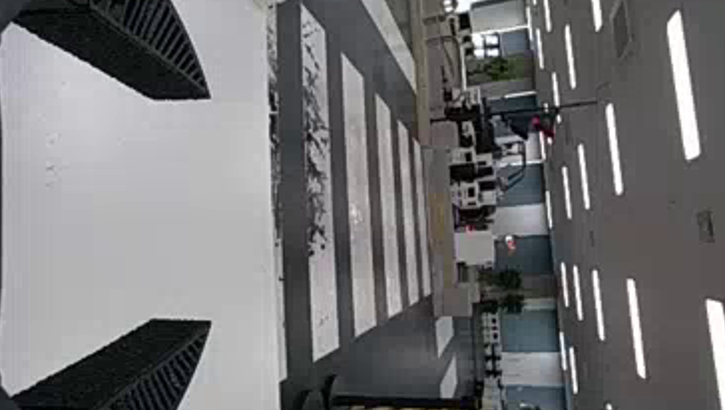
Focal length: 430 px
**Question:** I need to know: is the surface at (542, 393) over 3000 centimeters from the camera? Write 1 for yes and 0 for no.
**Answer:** 0

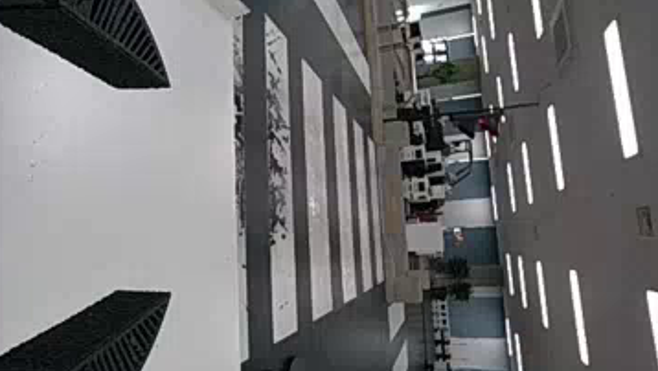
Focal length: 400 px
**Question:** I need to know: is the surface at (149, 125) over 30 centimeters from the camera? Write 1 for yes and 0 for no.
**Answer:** 1

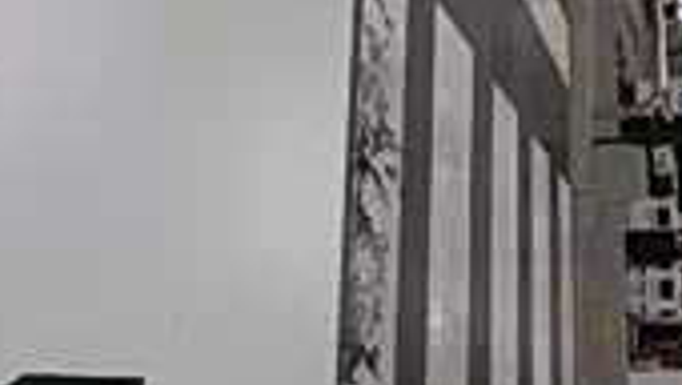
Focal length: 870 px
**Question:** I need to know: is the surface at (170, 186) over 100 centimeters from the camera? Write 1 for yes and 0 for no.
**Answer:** 0

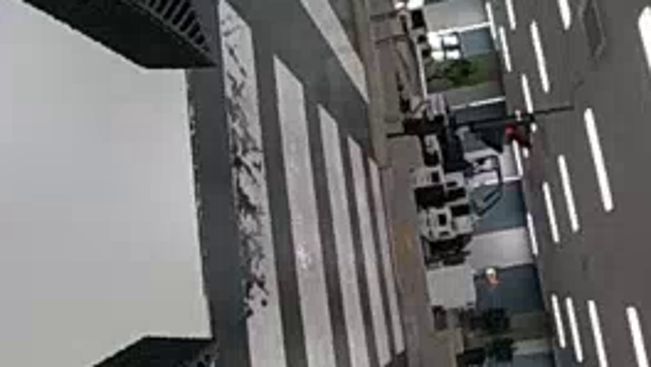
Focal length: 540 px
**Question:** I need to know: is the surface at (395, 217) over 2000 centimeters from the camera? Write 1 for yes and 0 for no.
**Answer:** 0

